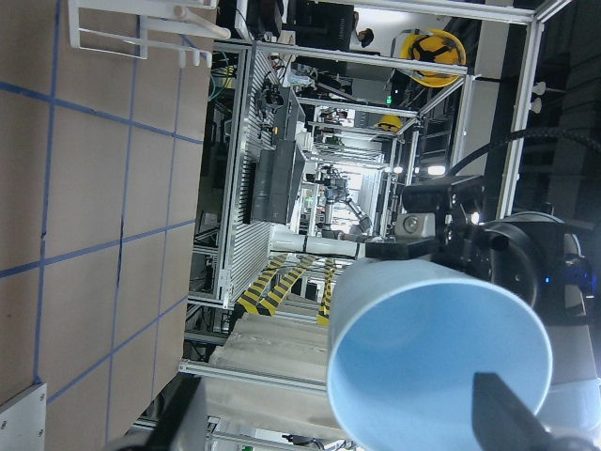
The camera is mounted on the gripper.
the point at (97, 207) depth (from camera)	78.8cm.
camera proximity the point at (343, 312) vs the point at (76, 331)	The point at (343, 312).
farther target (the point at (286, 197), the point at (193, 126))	The point at (286, 197).
